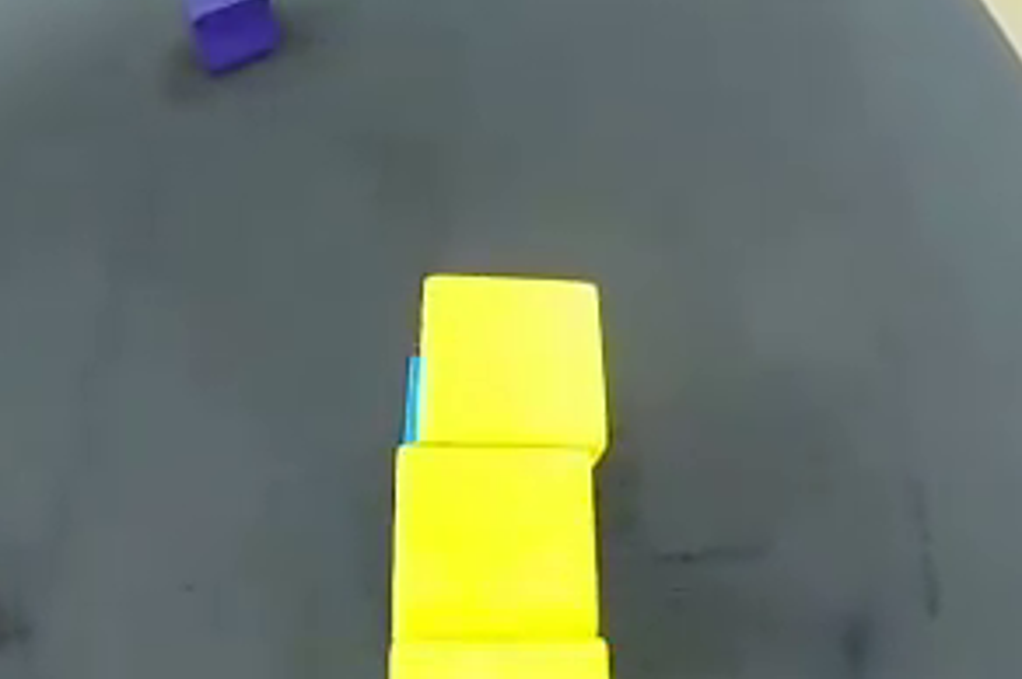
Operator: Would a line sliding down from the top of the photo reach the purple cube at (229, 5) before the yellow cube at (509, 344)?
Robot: yes
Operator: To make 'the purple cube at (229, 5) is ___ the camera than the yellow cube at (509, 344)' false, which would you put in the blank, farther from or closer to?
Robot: closer to
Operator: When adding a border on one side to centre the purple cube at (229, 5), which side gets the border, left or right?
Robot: left
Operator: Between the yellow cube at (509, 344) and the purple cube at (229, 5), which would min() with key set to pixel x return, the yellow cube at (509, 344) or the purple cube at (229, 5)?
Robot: the purple cube
